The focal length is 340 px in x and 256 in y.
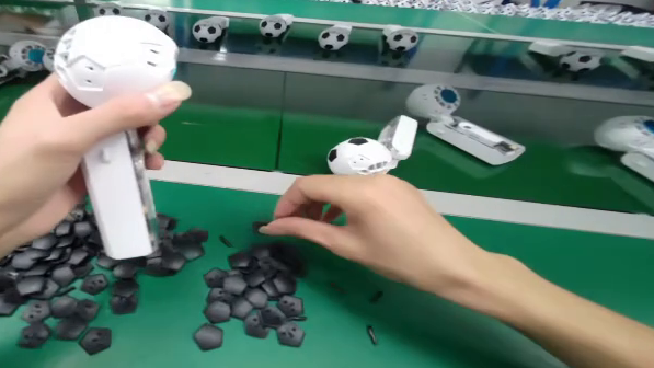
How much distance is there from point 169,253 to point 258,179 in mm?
144

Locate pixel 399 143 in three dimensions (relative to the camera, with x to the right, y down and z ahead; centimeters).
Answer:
(7.7, -6.2, 43.0)

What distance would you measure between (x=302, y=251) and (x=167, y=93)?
22.2 cm

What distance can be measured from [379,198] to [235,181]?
0.181m

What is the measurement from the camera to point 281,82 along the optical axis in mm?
588

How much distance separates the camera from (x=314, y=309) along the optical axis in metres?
0.279

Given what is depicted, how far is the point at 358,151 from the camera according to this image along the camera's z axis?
0.381 m

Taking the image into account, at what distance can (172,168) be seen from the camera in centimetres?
34.2

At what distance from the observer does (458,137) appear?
52.7cm

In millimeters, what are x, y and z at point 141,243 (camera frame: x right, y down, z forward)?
(-104, 47, 180)

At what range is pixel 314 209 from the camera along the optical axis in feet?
0.946

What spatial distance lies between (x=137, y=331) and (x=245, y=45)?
0.803m

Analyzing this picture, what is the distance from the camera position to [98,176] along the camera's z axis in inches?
5.94

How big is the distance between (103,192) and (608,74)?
4.328 feet

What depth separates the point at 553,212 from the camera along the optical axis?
0.449m

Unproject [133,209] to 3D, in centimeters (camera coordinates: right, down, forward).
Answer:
(-10.4, 2.0, 16.9)

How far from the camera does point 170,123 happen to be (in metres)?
0.410
